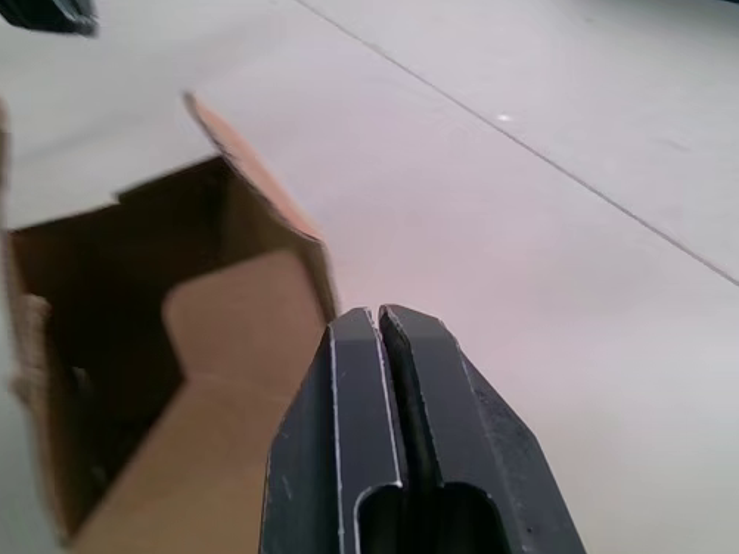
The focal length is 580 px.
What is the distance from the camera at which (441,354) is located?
0.244 feet

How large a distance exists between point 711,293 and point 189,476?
0.696 feet

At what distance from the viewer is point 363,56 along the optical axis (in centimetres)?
36.8

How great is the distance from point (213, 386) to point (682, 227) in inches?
9.00

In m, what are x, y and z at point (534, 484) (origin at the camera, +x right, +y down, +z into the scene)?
(0.017, 0.022, 0.062)

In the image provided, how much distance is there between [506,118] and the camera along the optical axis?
0.325m

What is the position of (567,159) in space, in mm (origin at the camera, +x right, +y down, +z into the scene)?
(99, -59, 299)

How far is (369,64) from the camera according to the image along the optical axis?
0.361 meters

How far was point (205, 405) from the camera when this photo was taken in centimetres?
11.9

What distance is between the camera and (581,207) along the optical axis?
0.897 ft

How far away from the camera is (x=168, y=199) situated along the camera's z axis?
18.6cm

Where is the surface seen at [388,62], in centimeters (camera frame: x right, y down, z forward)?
(1.1, -13.2, 36.2)

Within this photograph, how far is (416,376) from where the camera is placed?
71 millimetres

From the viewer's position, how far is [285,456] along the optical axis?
0.206 ft

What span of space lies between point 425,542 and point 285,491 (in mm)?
17

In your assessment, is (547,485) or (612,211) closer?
(547,485)

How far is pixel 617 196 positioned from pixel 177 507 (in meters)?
0.237

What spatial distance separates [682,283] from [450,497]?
0.218 m
